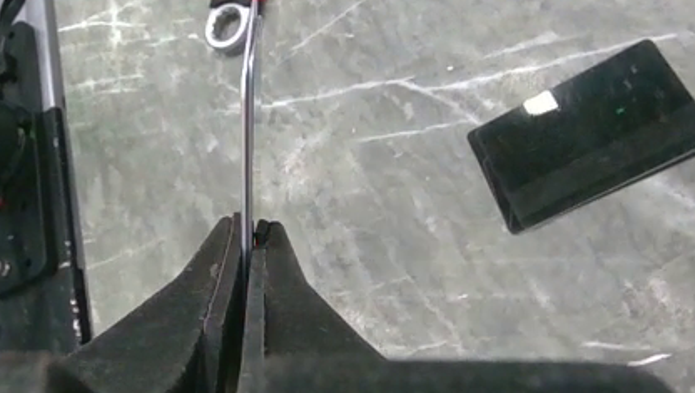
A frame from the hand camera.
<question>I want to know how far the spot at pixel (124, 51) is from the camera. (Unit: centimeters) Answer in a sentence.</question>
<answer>That's 46.8 centimeters.</answer>
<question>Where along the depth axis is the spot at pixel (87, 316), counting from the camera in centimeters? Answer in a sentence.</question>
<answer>It's roughly 42.6 centimeters from the lens.</answer>
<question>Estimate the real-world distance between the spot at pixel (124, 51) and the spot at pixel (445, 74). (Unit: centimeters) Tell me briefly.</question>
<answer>Straight line: 22.5 centimeters.</answer>
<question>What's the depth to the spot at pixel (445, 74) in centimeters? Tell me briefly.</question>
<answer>Maybe 36.5 centimeters.</answer>
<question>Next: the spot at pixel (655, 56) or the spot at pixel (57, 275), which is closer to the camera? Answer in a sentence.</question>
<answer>That would be the spot at pixel (655, 56).</answer>
